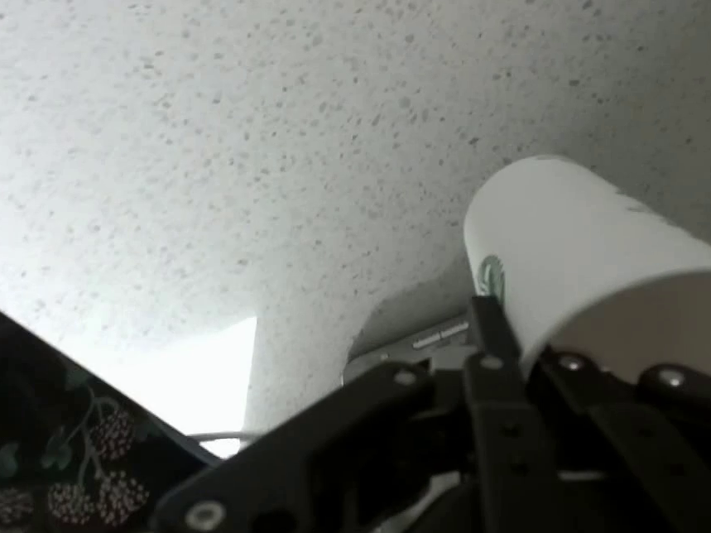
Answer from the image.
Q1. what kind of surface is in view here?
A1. A pale, speckled countertop-like surface

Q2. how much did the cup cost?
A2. Can't tell from the photo

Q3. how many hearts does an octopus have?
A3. An octopus has three hearts.

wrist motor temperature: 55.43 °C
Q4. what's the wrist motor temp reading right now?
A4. The wrist motor temperature reads 55.43 °C.

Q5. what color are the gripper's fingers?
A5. Black

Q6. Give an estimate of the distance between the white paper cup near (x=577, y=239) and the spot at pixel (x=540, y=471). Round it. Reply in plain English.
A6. About 0.07 m apart.

